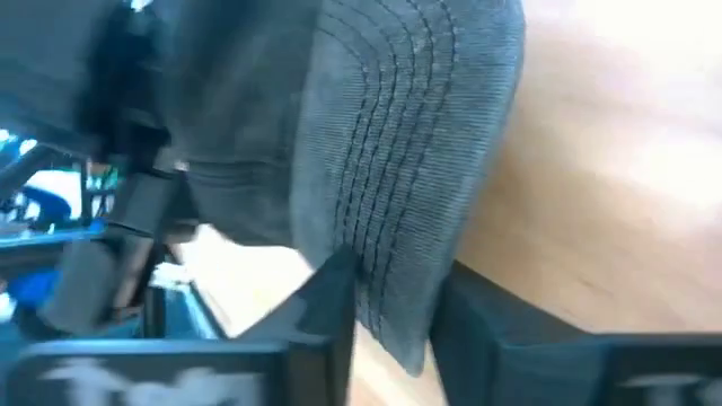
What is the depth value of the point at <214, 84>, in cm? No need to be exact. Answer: 12 centimeters
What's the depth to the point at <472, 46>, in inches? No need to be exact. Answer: 3 inches
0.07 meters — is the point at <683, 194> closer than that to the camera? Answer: no
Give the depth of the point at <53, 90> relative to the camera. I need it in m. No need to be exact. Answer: 0.11 meters
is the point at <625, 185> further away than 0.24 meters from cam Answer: no
